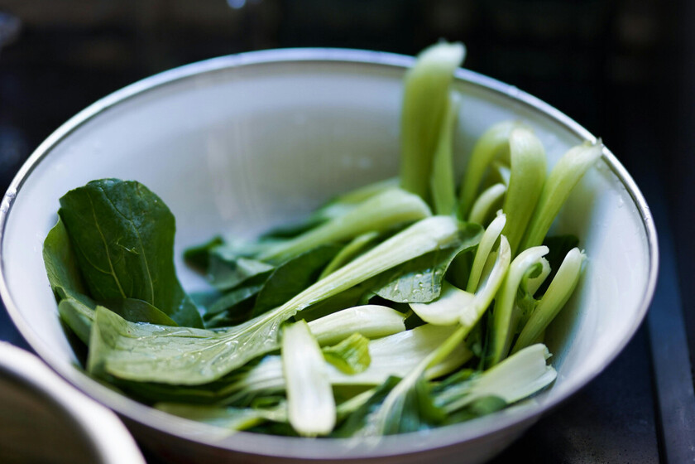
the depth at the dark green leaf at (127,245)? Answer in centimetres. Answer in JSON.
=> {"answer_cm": 36.0}
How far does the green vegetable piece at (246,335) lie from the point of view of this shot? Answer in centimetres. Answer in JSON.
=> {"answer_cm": 34.6}
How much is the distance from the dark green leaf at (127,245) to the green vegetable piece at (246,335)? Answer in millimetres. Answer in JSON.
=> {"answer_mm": 56}
